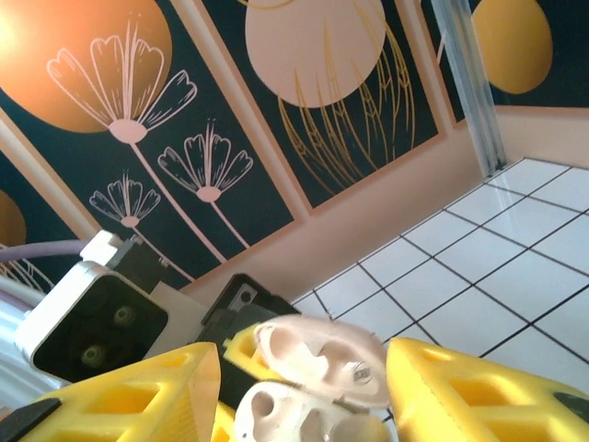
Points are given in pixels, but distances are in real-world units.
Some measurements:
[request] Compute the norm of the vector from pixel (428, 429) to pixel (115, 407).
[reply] 60 millimetres.
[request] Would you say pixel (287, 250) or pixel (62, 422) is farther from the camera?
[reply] Pixel (287, 250).
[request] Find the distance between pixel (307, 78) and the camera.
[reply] 653 millimetres.
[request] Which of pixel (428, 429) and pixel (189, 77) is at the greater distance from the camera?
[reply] Pixel (189, 77).
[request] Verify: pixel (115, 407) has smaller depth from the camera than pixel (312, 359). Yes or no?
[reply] Yes.
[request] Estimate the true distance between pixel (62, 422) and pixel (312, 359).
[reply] 74 millimetres.
